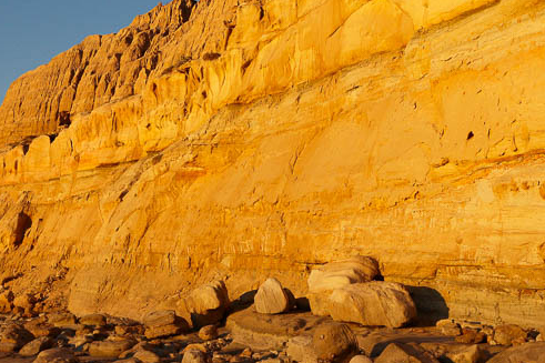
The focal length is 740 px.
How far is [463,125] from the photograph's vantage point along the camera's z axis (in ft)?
44.6

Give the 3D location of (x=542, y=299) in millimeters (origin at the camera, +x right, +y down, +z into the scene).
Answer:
(4009, 1746, 10953)

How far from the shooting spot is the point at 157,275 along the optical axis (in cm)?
2258

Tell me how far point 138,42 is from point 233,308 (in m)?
31.3

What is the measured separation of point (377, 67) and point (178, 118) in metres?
10.9

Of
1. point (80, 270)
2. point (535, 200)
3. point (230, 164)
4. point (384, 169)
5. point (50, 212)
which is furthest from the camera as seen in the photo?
point (50, 212)

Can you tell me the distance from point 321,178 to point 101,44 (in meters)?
35.2

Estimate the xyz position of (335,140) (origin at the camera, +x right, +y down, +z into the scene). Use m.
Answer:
(1.52, -0.99, 17.73)

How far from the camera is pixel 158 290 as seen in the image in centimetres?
2188

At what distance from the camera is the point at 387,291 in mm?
12667

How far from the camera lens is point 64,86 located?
48.0m

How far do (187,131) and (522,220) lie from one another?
15719 mm

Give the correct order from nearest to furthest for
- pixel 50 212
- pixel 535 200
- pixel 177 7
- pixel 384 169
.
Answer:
pixel 535 200, pixel 384 169, pixel 50 212, pixel 177 7

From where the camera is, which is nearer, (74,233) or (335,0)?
(335,0)

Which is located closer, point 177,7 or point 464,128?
point 464,128

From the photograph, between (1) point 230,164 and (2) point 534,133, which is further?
(1) point 230,164

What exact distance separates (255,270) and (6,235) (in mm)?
18490

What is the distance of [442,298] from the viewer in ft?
42.4

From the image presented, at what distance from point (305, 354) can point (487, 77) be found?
6.09 m

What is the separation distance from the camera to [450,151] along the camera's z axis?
13.8 meters

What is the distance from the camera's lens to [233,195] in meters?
21.0

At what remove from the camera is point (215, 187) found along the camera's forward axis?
73.1ft

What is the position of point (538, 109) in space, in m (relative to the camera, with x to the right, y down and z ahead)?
(4.43, -1.19, 11.99)
